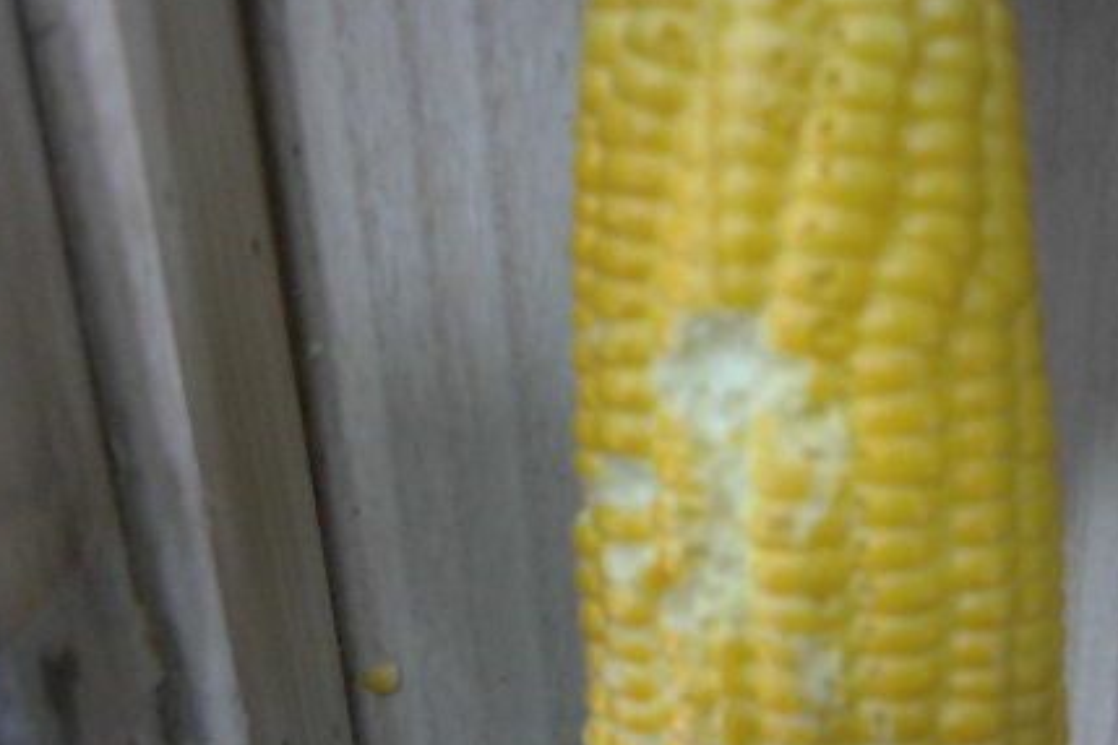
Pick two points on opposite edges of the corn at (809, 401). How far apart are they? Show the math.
Physical size ≈ 4.3 cm
Edges: (579, 406), (1046, 397)
Size in pixels = sqrt((1046 - 579)^2 + (406 - 397)^2) = 467 px
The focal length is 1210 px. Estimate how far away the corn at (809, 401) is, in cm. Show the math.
Depth = focal length * physical size / size in pixels = 1210 * 4.3 / 467 = 11.1 cm
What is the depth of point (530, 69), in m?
0.16
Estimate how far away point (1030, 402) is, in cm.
11.1
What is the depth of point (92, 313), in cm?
12.4
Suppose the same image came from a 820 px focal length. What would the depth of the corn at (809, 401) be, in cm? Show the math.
Depth = focal length * physical size / size in pixels = 820 * 4.3 / 467 = 7.6 cm
